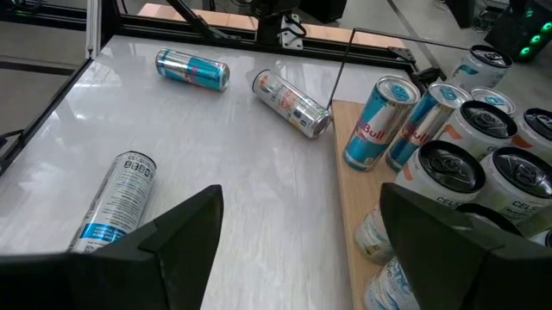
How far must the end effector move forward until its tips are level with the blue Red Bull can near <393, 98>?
about 8.8 in
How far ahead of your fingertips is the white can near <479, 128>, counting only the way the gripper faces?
about 6.4 in
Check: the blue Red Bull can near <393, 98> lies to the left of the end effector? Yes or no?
no
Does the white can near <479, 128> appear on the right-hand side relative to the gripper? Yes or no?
yes
